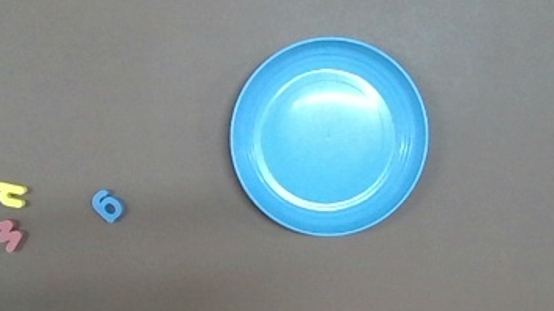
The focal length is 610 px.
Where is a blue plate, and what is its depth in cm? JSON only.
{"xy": [328, 127], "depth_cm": 61.7}
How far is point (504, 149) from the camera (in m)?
0.627
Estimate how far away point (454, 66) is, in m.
0.613
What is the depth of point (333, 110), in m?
0.614
